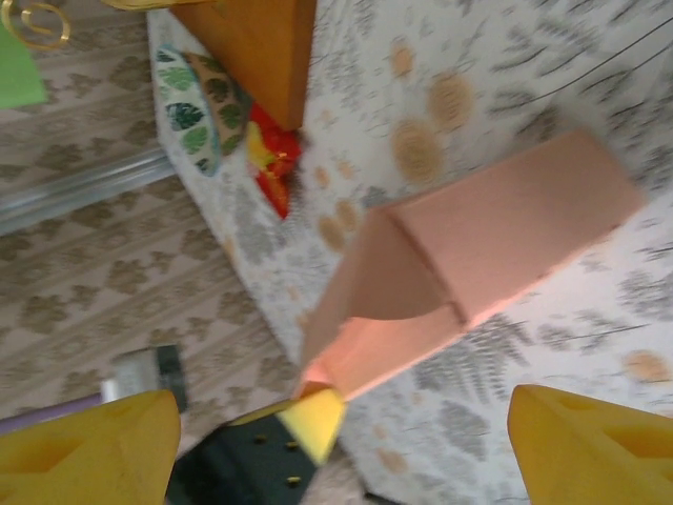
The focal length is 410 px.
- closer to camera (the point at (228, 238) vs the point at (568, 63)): The point at (568, 63)
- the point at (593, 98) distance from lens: 16.1cm
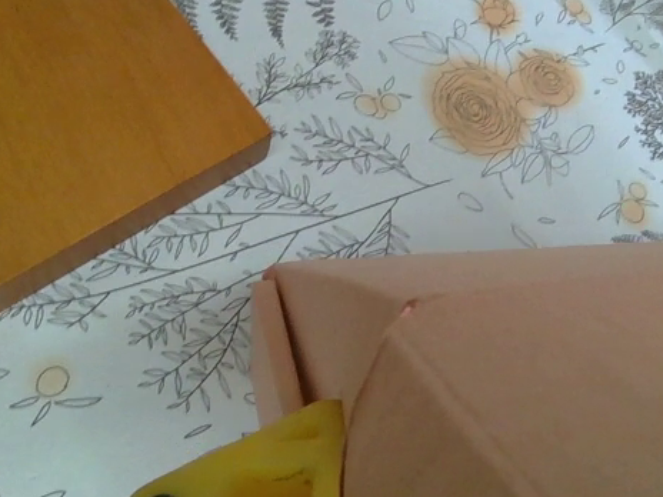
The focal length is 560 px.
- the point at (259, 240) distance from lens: 18.5cm
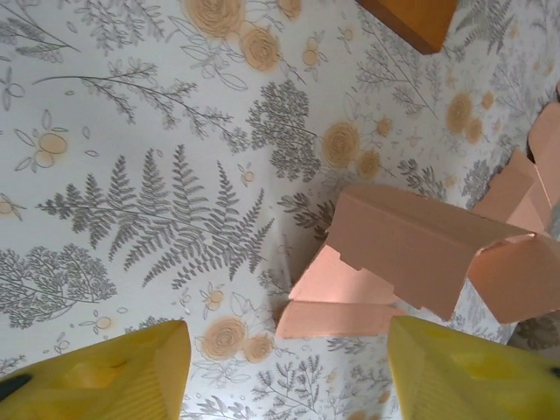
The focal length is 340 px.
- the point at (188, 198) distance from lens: 24.0cm
